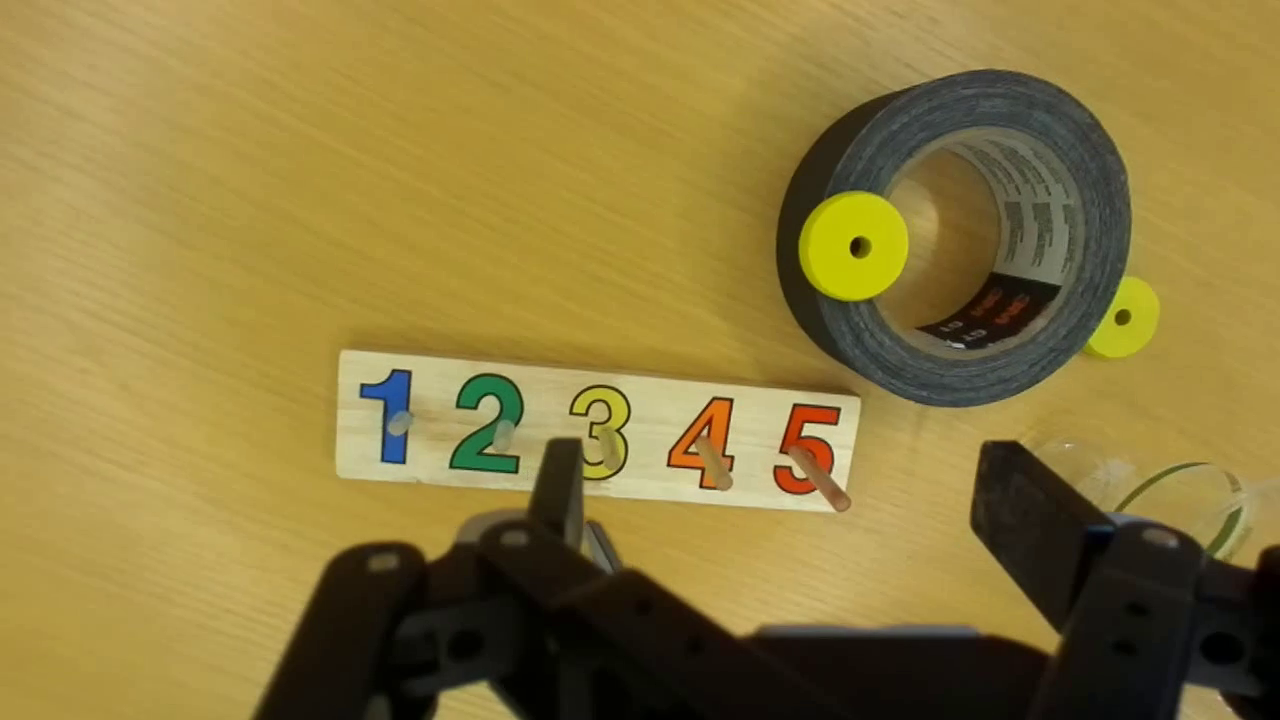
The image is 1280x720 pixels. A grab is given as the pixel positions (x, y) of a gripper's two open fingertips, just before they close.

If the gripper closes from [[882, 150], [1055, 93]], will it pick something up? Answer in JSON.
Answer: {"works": false, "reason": "finger_hits_object"}

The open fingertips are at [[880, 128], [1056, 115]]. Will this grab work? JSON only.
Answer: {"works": false, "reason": "finger_hits_object"}

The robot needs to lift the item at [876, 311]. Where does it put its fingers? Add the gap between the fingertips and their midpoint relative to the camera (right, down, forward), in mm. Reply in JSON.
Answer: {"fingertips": [[900, 412], [923, 298]], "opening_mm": 48, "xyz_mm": [109, -4, 299]}

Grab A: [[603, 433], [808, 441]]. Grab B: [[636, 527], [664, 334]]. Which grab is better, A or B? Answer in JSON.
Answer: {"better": "B", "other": "too_narrow"}

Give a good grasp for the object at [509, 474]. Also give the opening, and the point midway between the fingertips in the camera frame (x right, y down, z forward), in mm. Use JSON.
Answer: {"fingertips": [[621, 521], [650, 338]], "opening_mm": 82, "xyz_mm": [-3, 29, 314]}

